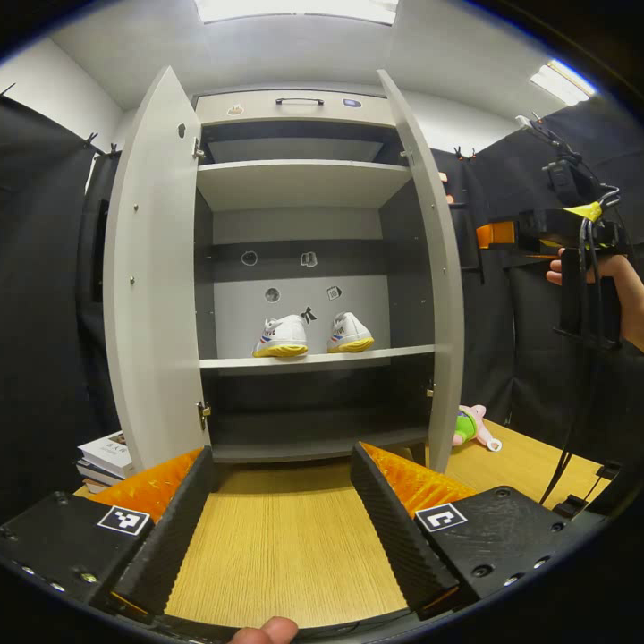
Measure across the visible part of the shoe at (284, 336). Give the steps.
Real span: about 8.8 cm
Endpoints: (259, 340), (305, 333)
Apparent span = sqrt((305 - 259)^2 + (340 - 333)^2) = 47 px
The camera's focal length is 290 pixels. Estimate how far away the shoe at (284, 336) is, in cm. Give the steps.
Depth = focal length * real span / apparent span = 290 * 8.8 / 47 = 54.3 cm
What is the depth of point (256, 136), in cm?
55.2
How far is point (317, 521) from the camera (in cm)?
37.4
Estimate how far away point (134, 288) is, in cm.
28.4
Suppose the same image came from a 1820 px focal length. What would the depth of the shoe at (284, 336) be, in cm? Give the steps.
Depth = focal length * real span / apparent span = 1820 * 8.8 / 47 = 340.8 cm
